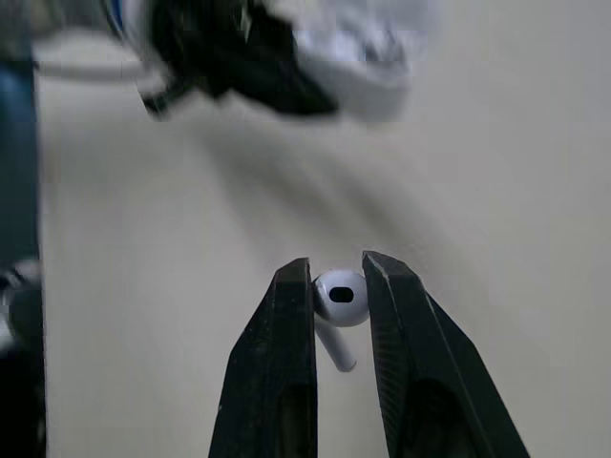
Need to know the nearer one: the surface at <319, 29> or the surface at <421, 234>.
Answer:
the surface at <319, 29>
